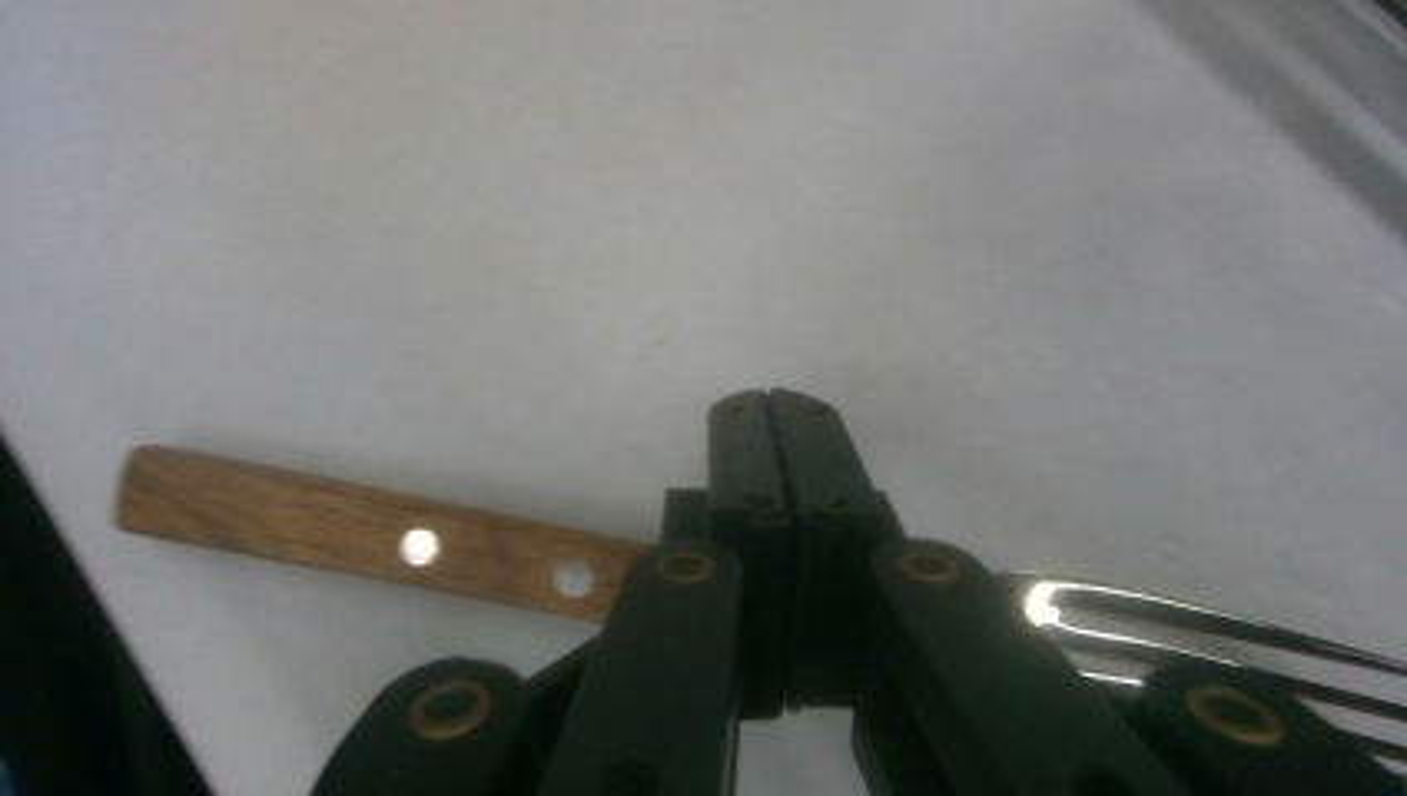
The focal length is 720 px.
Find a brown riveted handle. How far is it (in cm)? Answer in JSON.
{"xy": [197, 499], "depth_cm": 12.6}
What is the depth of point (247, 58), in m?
0.148
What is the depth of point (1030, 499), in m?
0.119
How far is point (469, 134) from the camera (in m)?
0.139
